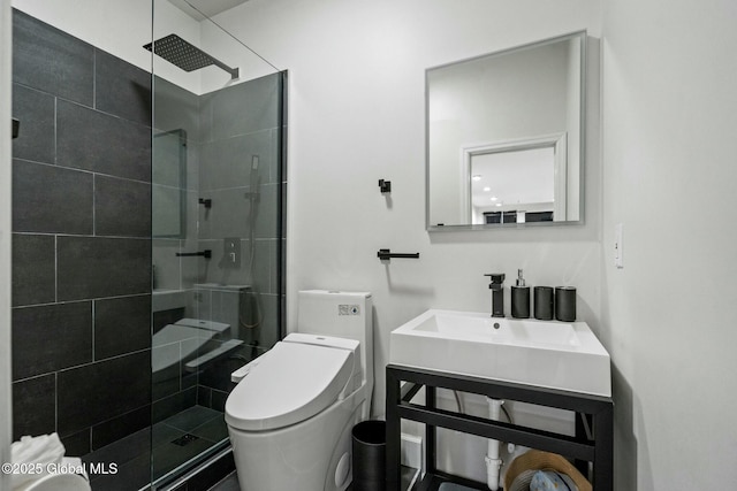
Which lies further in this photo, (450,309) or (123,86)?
(123,86)

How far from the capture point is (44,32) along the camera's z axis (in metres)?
1.61

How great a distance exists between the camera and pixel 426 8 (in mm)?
1616

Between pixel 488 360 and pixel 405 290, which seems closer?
pixel 488 360

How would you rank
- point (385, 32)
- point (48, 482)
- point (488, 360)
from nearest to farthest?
point (48, 482) < point (488, 360) < point (385, 32)

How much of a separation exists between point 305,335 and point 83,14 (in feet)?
6.59

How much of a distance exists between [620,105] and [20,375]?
2577mm

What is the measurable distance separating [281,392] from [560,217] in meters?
1.29

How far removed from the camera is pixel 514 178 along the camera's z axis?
56.6 inches

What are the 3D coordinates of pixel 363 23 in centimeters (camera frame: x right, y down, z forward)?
(-3, -116, 177)

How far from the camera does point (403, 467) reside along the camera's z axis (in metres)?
1.58

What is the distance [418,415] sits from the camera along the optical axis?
3.65ft

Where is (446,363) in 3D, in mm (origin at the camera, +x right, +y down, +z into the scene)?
(250, 381, 1090)

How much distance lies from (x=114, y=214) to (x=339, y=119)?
1357 millimetres

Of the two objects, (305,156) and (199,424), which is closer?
(199,424)

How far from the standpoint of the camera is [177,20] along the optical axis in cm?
172

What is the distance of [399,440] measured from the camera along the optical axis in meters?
1.16

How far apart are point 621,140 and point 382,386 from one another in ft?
4.60

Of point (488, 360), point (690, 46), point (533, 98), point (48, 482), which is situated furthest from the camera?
point (533, 98)

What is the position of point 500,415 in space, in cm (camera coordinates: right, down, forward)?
(54, 69, 138)

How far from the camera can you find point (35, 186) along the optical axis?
1584 millimetres

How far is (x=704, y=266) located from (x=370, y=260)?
131cm

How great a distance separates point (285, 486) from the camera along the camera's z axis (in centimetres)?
121
